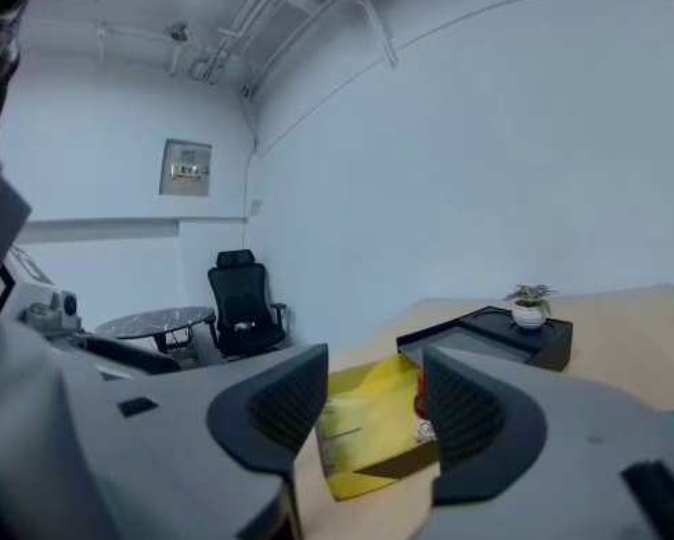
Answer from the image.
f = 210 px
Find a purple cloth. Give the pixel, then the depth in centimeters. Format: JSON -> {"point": null, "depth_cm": null}
Locate the bottle and estimate the distance from the camera (centimeters). Format: JSON -> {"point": [422, 431], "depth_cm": 19.4}
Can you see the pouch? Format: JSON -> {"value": false}
Which would the camera see as farther away: the spot at pixel (253,247) or the spot at pixel (321,175)? Format: JSON -> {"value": "spot at pixel (253,247)"}
Find the yellow box. Give the pixel, then the depth in centimeters. Format: JSON -> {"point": [363, 434], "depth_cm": 25.9}
